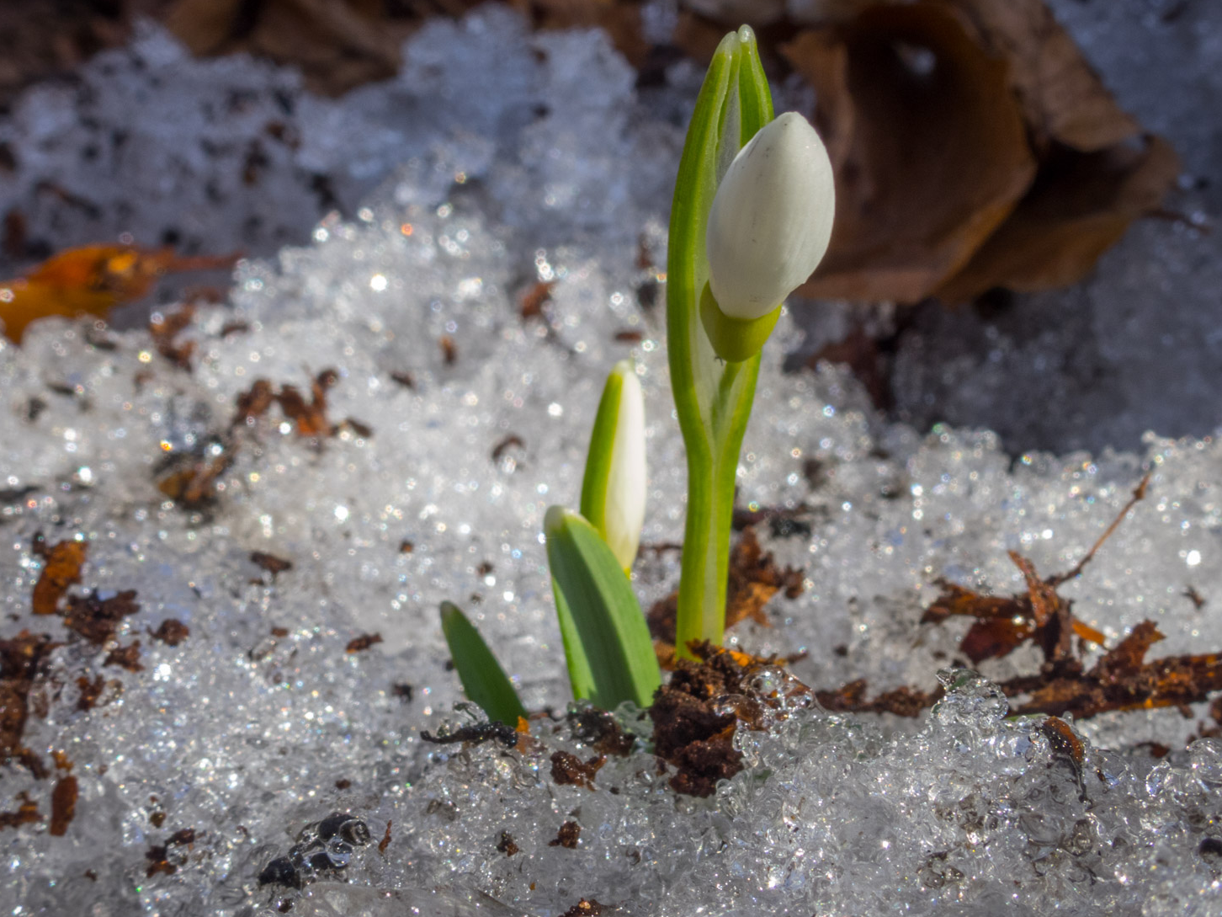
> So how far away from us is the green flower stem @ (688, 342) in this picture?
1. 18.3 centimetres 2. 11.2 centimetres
2
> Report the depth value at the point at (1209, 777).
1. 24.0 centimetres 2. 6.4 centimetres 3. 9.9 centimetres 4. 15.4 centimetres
3
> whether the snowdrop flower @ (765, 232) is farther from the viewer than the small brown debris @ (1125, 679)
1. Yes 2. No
2
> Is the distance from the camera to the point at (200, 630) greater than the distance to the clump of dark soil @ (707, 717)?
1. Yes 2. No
1
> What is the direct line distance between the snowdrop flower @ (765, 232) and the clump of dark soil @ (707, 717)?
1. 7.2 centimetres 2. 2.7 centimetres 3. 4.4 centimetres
3
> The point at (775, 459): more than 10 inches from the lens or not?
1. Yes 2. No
2
